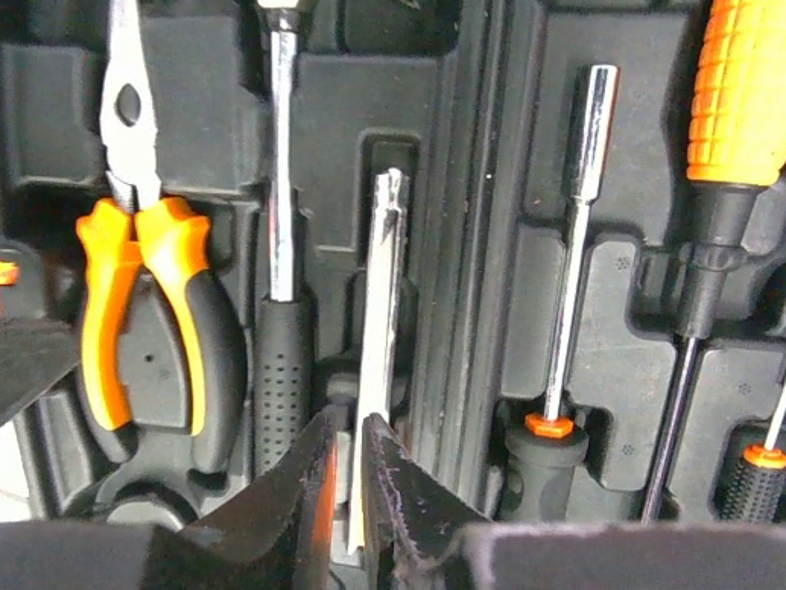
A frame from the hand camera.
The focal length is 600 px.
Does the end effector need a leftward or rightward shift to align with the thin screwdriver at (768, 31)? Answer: right
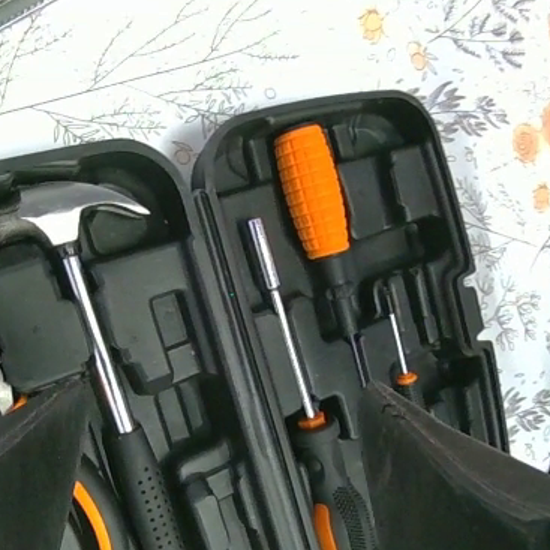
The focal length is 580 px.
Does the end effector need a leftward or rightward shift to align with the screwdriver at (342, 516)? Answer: right
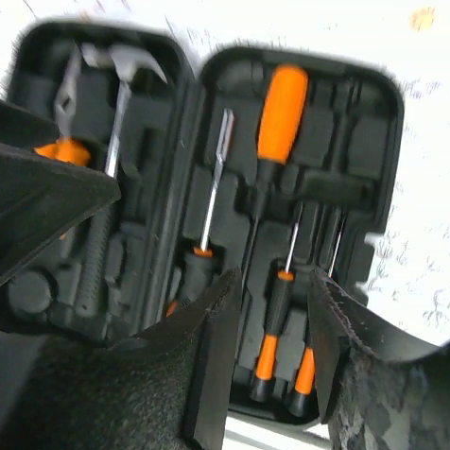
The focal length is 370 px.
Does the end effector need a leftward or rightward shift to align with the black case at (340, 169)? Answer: right
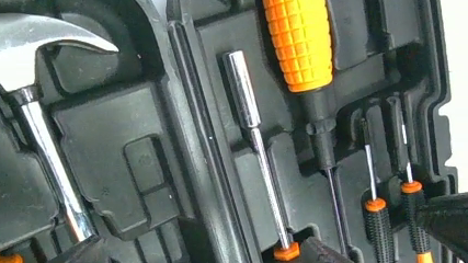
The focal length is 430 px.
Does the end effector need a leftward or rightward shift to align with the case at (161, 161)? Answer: left
